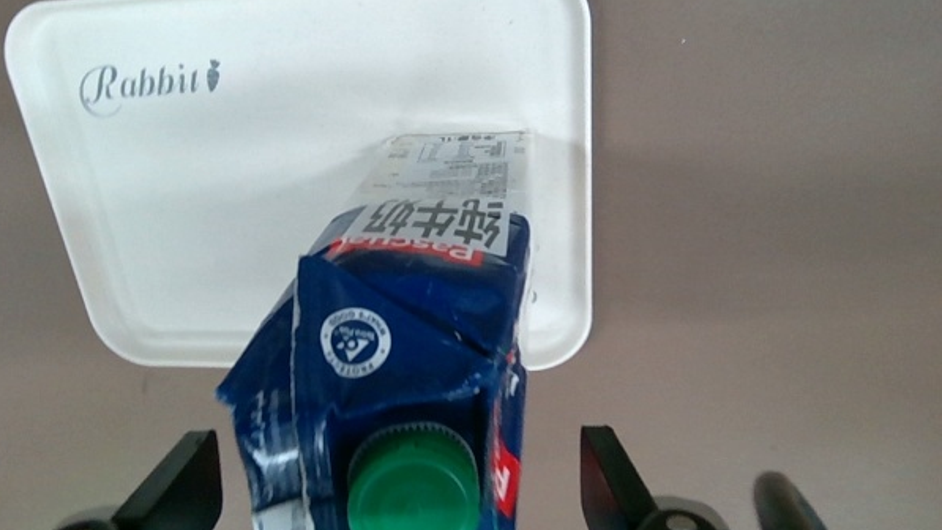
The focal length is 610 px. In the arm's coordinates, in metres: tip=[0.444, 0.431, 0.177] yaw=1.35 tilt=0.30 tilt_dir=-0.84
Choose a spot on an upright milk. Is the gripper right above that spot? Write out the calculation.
Upright milk: at (390, 404)
Spot straight below the gripper: (400, 437)
Error right in the image ≈ 0.004 m
Error up in the image ≈ 0.025 m
Image right, in the arm's axes = (cos(yaw), sin(yaw)) = (cos(1.35), sin(1.35)) = (0.219, 0.976)
Image up, in the arm's axes = (-sin(yaw), cos(yaw)) = (-0.976, 0.219)
Move = error right · image right + error up · image up = 0.004 · (0.219, 0.976) + 0.025 · (-0.976, 0.219) = (-0.024, 0.009) m
Target = tip + move = (0.444, 0.431) + (-0.024, 0.009) = (0.420, 0.440) m
Distance to move = √((-0.024)² + 0.009²) = 0.026 m
Lined up (within 0.02 m)? 0.026 ≥ 0.02, so no
